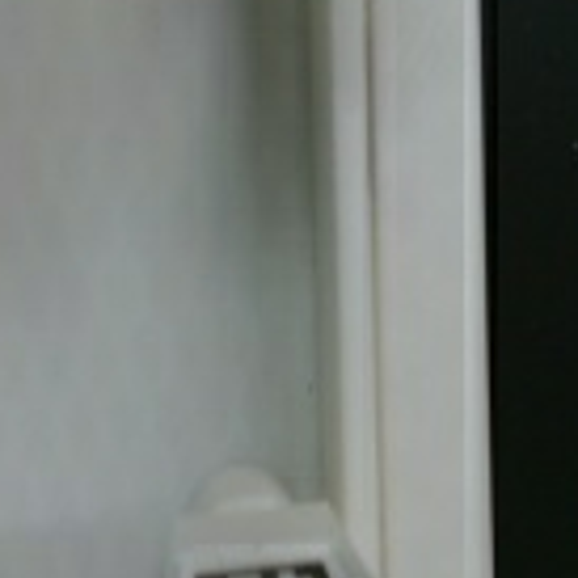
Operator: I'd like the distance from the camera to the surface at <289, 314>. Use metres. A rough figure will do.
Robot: Roughly 0.15 m
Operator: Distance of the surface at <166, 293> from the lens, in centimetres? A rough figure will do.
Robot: Roughly 15 cm
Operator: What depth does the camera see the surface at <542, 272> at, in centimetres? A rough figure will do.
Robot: Roughly 16 cm
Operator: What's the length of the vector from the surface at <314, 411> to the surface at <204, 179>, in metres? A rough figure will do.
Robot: Roughly 0.04 m
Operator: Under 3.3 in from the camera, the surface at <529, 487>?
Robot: No
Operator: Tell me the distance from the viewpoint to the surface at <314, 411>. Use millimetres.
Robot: Roughly 150 mm
